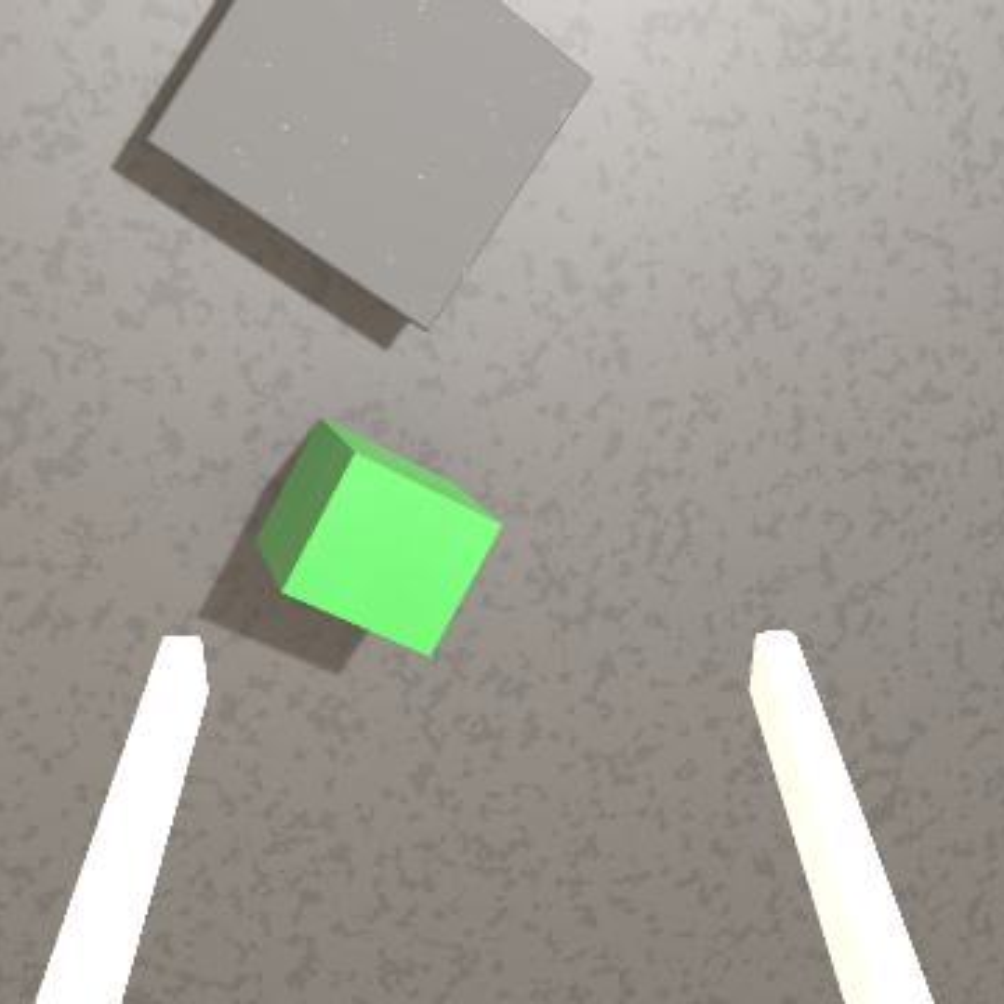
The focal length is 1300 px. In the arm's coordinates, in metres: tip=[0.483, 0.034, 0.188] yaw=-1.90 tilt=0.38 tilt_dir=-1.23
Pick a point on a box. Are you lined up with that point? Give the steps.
Box: at (372, 132)
Where the gripper would land: (222, 349)
Gap right in the picture ≈ 0.045 m
Gap up in the picture ≈ 0.064 m
Picture right, in the arm's axes = (cos(yaw), sin(yaw)) = (cos(-1.90), sin(-1.90)) = (-0.323, -0.946)
Picture up, in the arm's axes = (-sin(yaw), cos(yaw)) = (0.946, -0.323)
Move = gap right × picture right + gap up × picture up = 0.045 × (-0.323, -0.946) + 0.064 × (0.946, -0.323) = (0.046, -0.063) m
New position = tip + move = (0.483, 0.034) + (0.046, -0.063) = (0.529, -0.029) m
Distance to move = √(0.046² + (-0.063)²) = 0.078 m
Lined up (within 0.02 m)? 0.078 ≥ 0.02, so no
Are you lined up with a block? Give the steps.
Block: at (375, 539)
Where the gripper would land: (222, 349)
Gap right in the picture ≈ 0.035 m
Gap up in the picture ≈ -0.052 m
Picture right, in the arm's axes = (cos(yaw), sin(yaw)) = (cos(-1.90), sin(-1.90)) = (-0.323, -0.946)
Picture up, in the arm's axes = (-sin(yaw), cos(yaw)) = (0.946, -0.323)
Move = gap right × picture right + gap up × picture up = 0.035 × (-0.323, -0.946) + (-0.052) × (0.946, -0.323) = (-0.060, -0.016) m
New position = tip + move = (0.483, 0.034) + (-0.060, -0.016) = (0.423, 0.018) m
Distance to move = √((-0.060)² + (-0.016)²) = 0.062 m
Lined up (within 0.02 m)? 0.062 ≥ 0.02, so no
